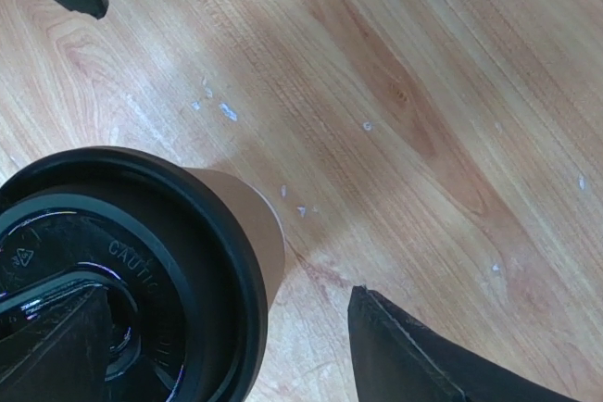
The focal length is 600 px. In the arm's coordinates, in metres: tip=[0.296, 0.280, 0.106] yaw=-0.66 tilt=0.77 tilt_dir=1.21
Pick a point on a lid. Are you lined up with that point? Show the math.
Lid: pixel (194, 265)
Going straight down, the gripper lands at: (227, 303)
Error right in the picture ≈ -0.006 m
Error up in the picture ≈ 0.011 m
Picture right, in the arm's axes = (cos(yaw), sin(yaw)) = (cos(-0.66), sin(-0.66)) = (0.790, -0.613)
Picture up, in the arm's axes = (-sin(yaw), cos(yaw)) = (0.613, 0.790)
Move = error right * picture right + error up * picture up = -0.006 * (0.790, -0.613) + 0.011 * (0.613, 0.790) = (0.002, 0.012) m
Goal = tip + move = (0.296, 0.280) + (0.002, 0.012) = (0.298, 0.292) m
Length of the move = sqrt(0.002^2 + 0.012^2) = 0.012 m
Lined up (within 0.02 m)? 0.012 < 0.02, so yes
